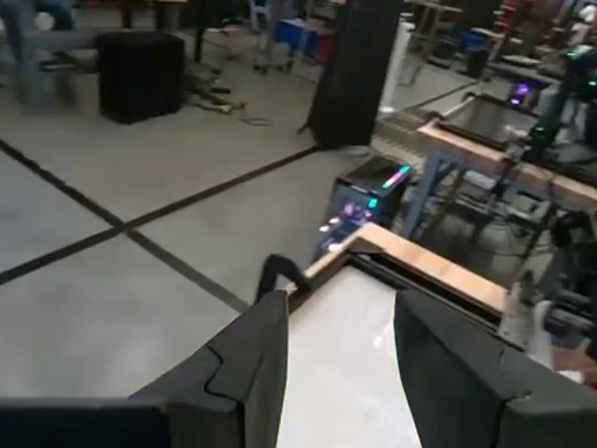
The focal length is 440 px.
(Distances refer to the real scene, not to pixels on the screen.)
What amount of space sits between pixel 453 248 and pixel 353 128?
156.0 cm

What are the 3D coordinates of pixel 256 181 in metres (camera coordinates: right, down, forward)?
(-0.277, -0.283, 2.985)

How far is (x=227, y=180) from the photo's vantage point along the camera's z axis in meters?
2.920

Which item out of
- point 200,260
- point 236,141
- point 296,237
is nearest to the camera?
point 200,260

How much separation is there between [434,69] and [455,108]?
142.92 inches

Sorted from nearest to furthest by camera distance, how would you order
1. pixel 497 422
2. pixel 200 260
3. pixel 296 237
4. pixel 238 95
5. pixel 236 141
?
pixel 497 422 → pixel 200 260 → pixel 296 237 → pixel 236 141 → pixel 238 95

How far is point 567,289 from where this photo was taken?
0.511m

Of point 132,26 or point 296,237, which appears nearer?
point 296,237

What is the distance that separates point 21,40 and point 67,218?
1.587 meters

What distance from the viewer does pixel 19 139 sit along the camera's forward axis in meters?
2.813

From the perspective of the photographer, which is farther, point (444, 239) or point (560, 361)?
point (444, 239)

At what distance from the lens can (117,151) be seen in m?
2.959

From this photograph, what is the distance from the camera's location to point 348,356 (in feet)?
2.070

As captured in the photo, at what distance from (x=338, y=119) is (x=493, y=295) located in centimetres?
294.7

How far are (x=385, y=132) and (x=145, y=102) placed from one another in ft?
6.598

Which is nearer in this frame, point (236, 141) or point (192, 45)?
point (236, 141)

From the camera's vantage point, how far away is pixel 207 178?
2.884 m

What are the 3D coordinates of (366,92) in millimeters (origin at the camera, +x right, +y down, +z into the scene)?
(539, -1041, 3532)

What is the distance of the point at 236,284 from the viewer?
2.067m

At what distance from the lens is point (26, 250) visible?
77.21 inches

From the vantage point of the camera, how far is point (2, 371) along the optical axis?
1448 millimetres

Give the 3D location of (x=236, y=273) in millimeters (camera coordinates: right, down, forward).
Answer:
(-298, 238, 2137)

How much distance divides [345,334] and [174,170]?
2.433m
